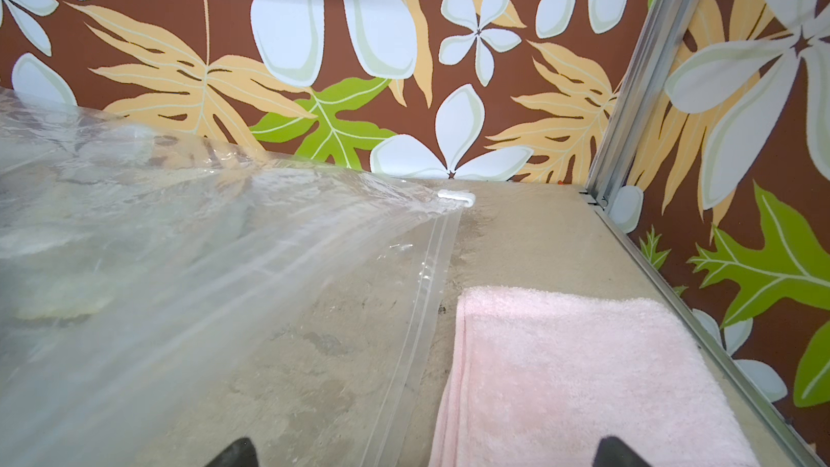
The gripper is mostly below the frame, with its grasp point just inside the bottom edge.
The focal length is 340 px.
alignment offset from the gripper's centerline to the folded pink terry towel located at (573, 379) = right: 0.087 meters, down: 0.062 meters
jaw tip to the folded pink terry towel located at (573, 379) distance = 0.141 meters
